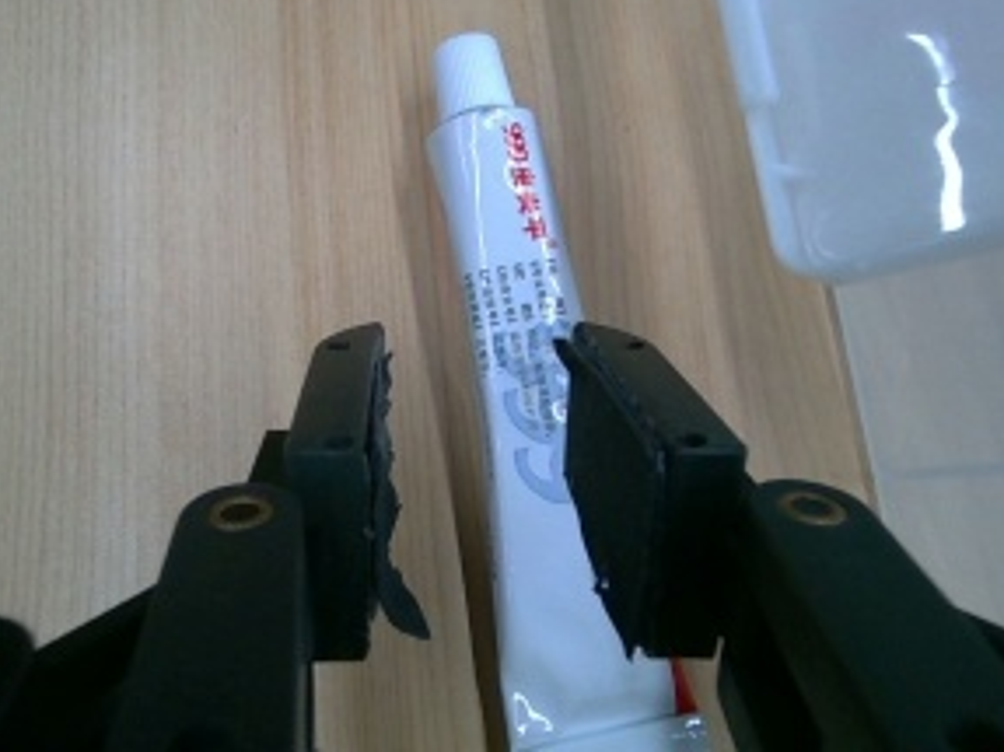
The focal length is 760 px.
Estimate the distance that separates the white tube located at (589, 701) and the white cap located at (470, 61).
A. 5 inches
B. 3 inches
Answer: A
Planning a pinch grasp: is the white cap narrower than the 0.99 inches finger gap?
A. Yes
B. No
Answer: A
